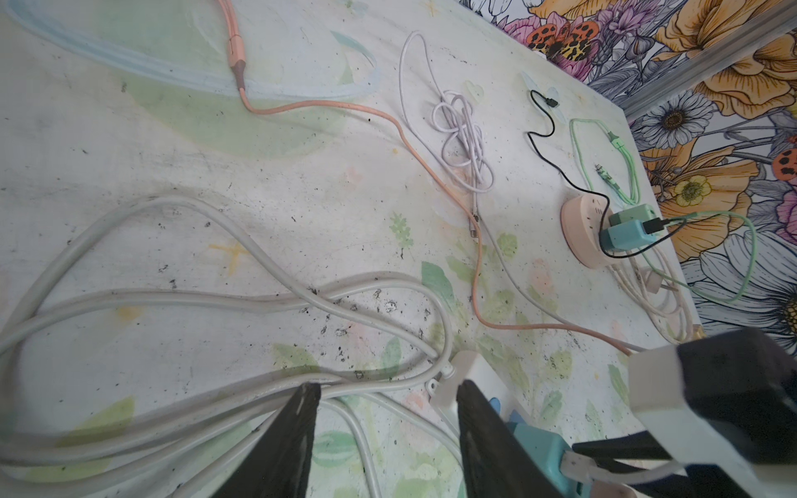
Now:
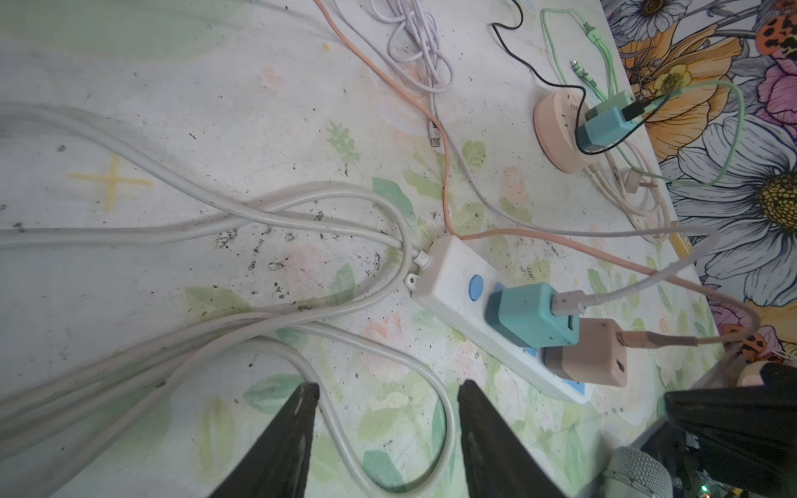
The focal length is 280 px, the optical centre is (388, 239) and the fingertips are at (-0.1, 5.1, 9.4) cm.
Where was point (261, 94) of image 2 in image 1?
[345, 188]
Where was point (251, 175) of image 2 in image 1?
[331, 253]
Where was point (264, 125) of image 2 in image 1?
[344, 213]
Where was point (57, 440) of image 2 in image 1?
[172, 462]
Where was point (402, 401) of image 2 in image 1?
[431, 474]
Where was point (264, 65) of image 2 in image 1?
[349, 165]
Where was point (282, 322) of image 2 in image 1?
[342, 390]
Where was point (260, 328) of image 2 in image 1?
[326, 393]
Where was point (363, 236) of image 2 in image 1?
[410, 314]
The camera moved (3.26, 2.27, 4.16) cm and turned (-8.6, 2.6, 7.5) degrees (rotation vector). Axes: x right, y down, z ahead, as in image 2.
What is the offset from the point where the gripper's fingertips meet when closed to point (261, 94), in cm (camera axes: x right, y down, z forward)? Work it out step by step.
In image 1: (345, 188)
Lens distortion: small
Corrected for the turn = (345, 188) rotated by (8.6, -2.6, -7.5) degrees = (321, 150)
Shift in x = 321 − 261 = 60 px
Pixels from centre = 321 − 388 = -67 px
Depth = (focal length × move right − pixels from centre × move ahead) / shift = (280 × 3.26 − (-67) × 4.16) / 60 = (912.8 − (-278.72)) / 60 = 1191.52 / 60 = 19.9 cm
Right of the camera ≈ -9.0 cm
Down from the camera ≈ -9.6 cm
From the fingertips = (right, down, depth) − fingertips = (-9.0, -9.6, 19.9) − (-0.1, 5.1, 9.4) = (-8.9, -14.7, 10.5) cm
Would closing now pinch that exact spot? no
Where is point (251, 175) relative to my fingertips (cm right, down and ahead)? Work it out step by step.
In image 1: (331, 253)
Lens distortion: small
Corrected for the turn = (331, 253) rotated by (8.6, -2.6, -7.5) degrees = (317, 219)
Shift in x = 317 − 251 = 66 px
Pixels from centre = 317 − 388 = -71 px
Depth = (focal length × move right − pixels from centre × move ahead) / shift = (280 × 3.26 − (-71) × 4.16) / 66 = (912.8 − (-295.36)) / 66 = 1208.16 / 66 = 18.3 cm
Right of the camera ≈ -8.9 cm
Down from the camera ≈ -3.9 cm
From the fingertips = (right, down, depth) − fingertips = (-8.9, -3.9, 18.3) − (-0.1, 5.1, 9.4) = (-8.8, -9.0, 8.9) cm
Would closing now pinch that exact spot? no
